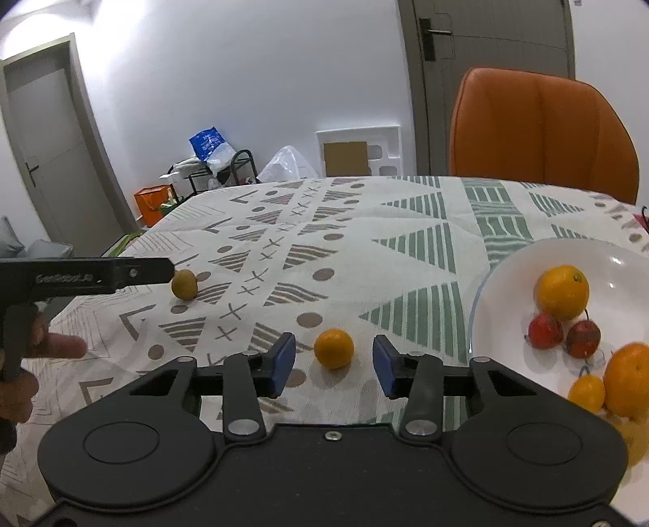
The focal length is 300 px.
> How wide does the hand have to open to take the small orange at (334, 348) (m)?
roughly 0.024 meters
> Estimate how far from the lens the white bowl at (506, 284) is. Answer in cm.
roughly 17.0 centimeters
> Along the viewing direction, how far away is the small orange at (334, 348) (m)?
roughly 0.174 meters
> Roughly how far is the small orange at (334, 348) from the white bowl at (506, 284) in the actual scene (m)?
roughly 0.116 meters
